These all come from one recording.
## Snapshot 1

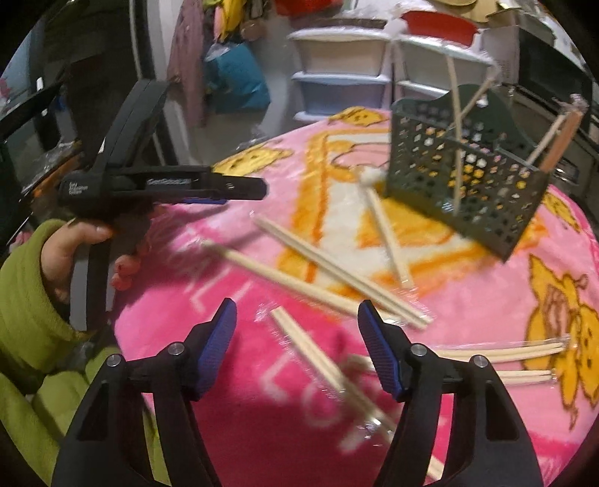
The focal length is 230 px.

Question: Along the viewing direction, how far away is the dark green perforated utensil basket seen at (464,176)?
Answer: 7.5 in.

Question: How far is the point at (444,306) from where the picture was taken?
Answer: 6.0 in.

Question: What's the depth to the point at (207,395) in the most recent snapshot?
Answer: 4.7 in.

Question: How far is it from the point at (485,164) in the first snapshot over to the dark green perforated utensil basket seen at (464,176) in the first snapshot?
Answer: 1.3 in.

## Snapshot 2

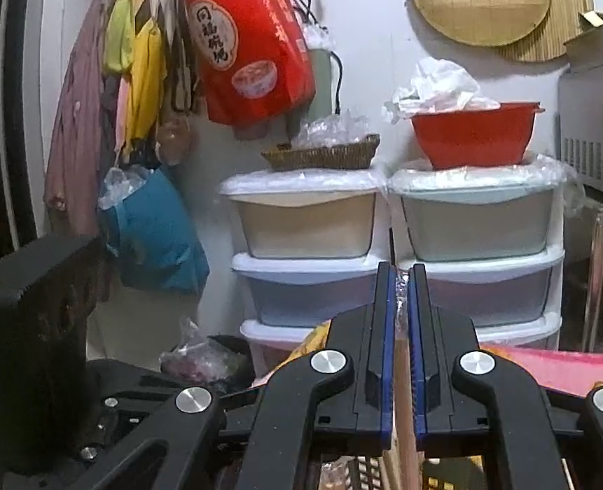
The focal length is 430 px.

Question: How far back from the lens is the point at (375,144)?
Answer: 34.1 in.

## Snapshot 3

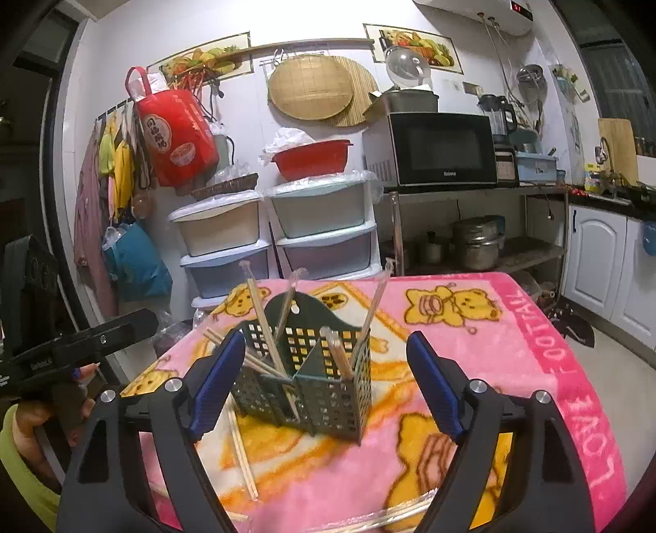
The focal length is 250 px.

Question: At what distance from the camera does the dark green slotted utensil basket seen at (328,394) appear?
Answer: 8.8 in.

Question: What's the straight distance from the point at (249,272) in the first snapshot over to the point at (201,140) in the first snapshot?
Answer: 52.9 in.

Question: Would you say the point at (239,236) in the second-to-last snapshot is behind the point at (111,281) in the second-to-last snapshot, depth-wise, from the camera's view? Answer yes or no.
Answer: No.

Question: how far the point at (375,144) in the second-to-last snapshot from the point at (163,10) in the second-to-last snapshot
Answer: 32.0 in.

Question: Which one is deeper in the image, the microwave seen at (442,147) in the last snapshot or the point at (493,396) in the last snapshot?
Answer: The microwave seen at (442,147) in the last snapshot.

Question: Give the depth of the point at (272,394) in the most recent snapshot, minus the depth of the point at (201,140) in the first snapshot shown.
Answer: -37.9 in.

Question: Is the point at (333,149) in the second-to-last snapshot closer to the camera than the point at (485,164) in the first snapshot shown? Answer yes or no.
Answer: No.

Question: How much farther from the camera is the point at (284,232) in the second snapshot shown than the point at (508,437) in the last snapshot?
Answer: 28.4 in.

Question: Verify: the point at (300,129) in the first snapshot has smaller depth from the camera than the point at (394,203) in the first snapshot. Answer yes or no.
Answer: No.

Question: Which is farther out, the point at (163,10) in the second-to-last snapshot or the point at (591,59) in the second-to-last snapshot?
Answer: The point at (163,10) in the second-to-last snapshot.

